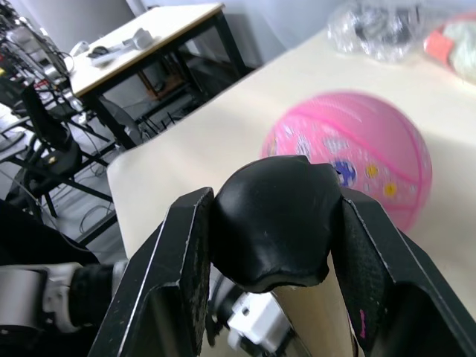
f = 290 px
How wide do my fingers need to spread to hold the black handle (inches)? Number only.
1.5

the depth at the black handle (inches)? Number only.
3.0

